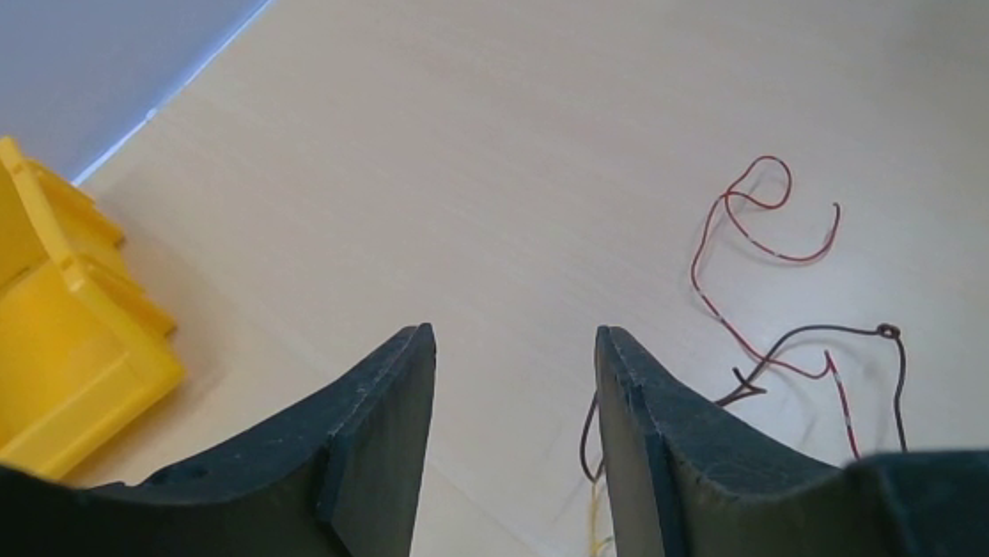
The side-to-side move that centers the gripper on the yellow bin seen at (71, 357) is 27 centimetres to the left.
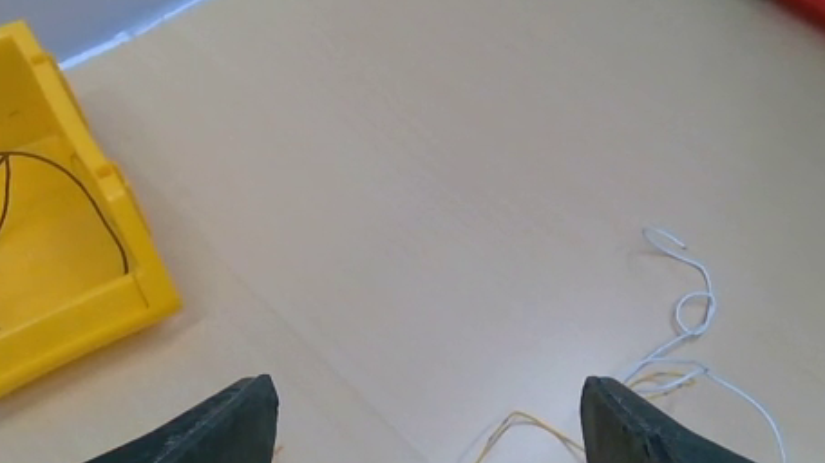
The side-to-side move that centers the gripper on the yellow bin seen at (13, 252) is 24 centimetres to the left.
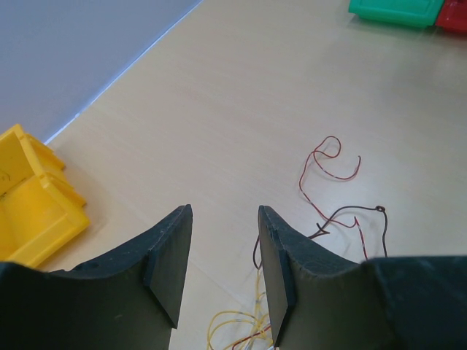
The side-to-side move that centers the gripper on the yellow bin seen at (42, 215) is 27 centimetres to the left.
